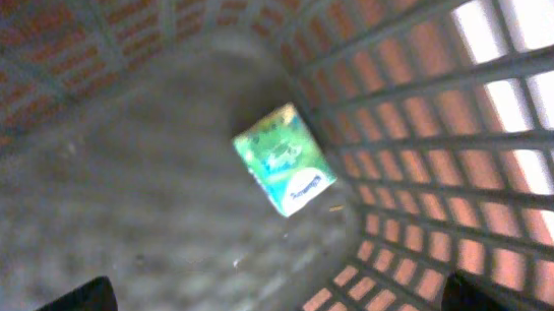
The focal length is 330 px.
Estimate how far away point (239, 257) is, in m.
0.28
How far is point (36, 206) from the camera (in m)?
0.23
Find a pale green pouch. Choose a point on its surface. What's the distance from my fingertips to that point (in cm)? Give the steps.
Where the fingertips would meet: at (278, 293), depth: about 9.5 cm
Pale green pouch: at (277, 148), depth: about 26.0 cm
Forward = object depth - fingertip depth = 26.0 - 9.5 = 16.5 cm
Right of the fingertips: about -0.3 cm
Down from the fingertips: about -5.5 cm
Straight-line distance = sqrt(forward^2 + right^2 + down^2) = sqrt(16.5^2 + (-0.3)^2 + (-5.5)^2) = 17.4 cm
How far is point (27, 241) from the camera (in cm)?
23.0
